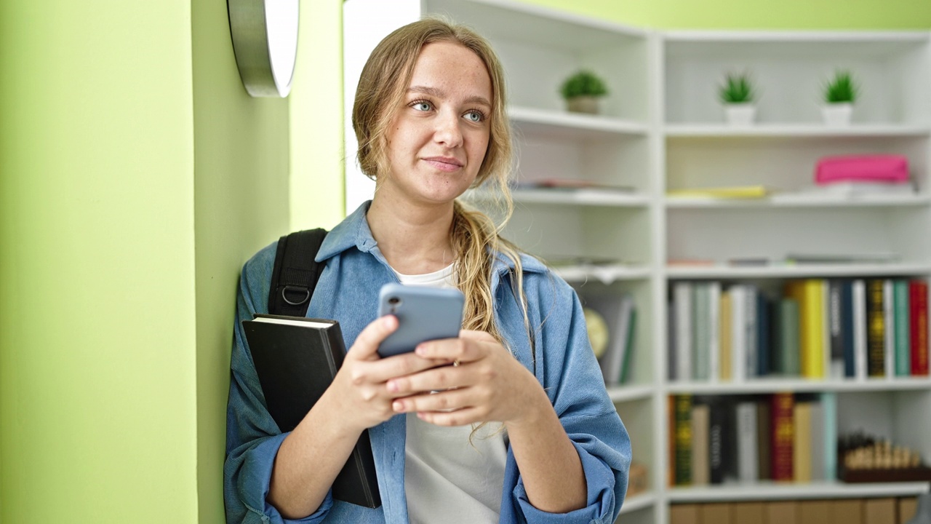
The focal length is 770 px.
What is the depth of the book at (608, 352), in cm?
273.0
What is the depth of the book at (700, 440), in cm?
274.8
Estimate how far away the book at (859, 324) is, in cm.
277.0
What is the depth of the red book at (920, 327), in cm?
277.0
